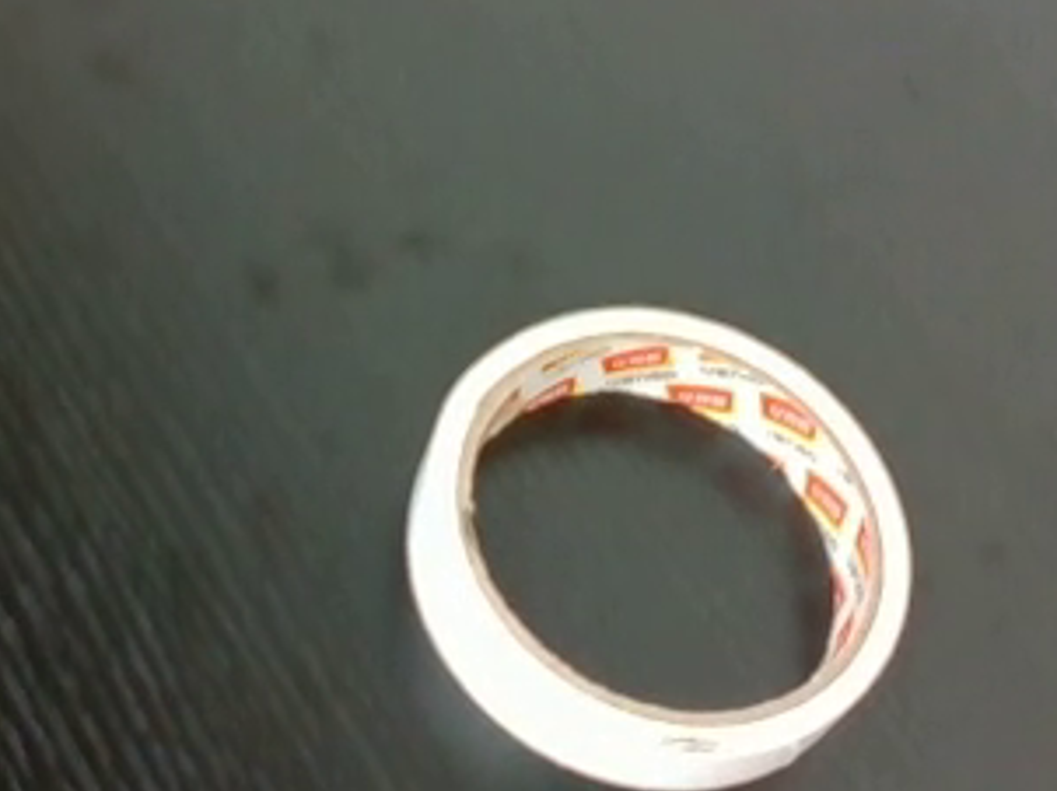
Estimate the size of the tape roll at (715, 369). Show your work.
Real span: about 8.0 cm
Edges: (471, 368), (830, 727)
Apparent span = sqrt((830 - 471)^2 + (727 - 368)^2) = 508 px
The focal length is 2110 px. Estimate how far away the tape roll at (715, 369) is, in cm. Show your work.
Distance = focal length * real span / apparent span = 2110 * 8.0 / 508 = 33.2 cm
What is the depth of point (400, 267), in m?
0.386
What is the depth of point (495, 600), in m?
0.323
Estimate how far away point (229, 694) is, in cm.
33.6
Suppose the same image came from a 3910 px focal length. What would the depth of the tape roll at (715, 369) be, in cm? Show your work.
Distance = focal length * real span / apparent span = 3910 * 8.0 / 508 = 61.6 cm
